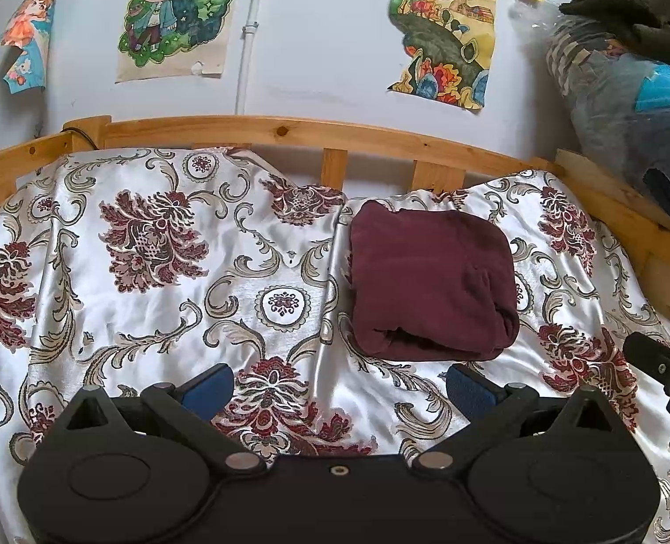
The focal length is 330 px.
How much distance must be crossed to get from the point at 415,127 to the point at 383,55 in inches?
6.98

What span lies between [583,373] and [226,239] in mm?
513

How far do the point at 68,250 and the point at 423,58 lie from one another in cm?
72.0

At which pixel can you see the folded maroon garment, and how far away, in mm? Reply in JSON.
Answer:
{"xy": [429, 283], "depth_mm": 359}

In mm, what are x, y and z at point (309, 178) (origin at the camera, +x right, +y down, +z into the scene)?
(-51, -186, 639)

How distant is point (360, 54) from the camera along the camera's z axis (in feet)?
1.88

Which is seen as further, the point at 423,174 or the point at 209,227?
the point at 423,174

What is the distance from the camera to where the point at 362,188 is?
0.67m

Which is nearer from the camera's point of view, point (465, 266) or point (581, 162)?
point (465, 266)

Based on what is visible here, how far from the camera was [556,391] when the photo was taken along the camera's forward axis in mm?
289

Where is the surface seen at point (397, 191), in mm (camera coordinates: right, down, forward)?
(131, -172, 675)

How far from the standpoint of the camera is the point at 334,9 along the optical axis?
1.700ft

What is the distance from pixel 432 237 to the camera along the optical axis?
0.45 m

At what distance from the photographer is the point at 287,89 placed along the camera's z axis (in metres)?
0.59

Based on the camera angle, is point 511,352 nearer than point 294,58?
Yes

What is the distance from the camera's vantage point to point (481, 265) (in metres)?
0.38

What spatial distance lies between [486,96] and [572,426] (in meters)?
0.79

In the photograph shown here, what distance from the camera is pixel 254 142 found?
57.5cm
